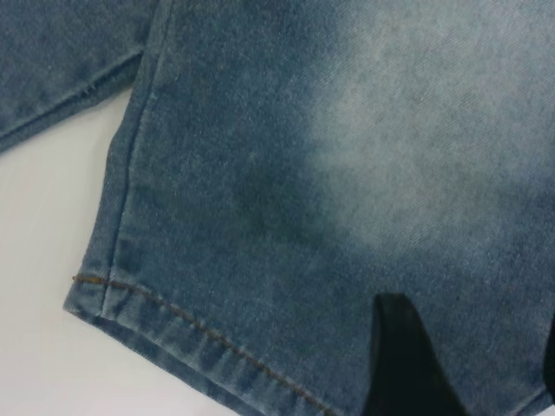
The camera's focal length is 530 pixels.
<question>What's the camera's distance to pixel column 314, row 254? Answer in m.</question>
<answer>0.220</answer>
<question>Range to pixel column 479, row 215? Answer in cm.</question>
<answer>21.4</answer>
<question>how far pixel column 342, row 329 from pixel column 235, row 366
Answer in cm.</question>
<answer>4.9</answer>
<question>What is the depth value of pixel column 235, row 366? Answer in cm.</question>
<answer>22.8</answer>
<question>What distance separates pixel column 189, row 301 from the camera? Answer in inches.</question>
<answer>8.9</answer>
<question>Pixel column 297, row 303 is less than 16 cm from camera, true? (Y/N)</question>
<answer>N.</answer>
